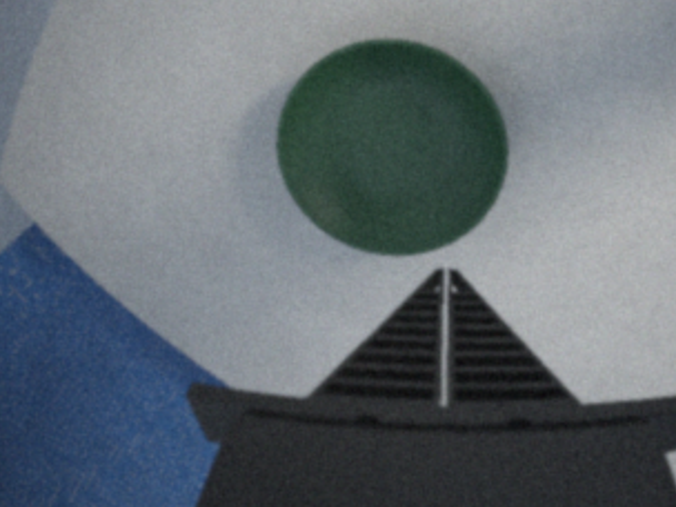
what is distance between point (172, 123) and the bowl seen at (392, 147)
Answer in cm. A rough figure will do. 16 cm
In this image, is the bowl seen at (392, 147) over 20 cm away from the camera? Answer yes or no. yes
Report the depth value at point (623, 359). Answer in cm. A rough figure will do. 35 cm
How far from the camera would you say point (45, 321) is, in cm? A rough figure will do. 55 cm
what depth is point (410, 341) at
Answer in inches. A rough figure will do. 5 in
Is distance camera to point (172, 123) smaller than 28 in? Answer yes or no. yes
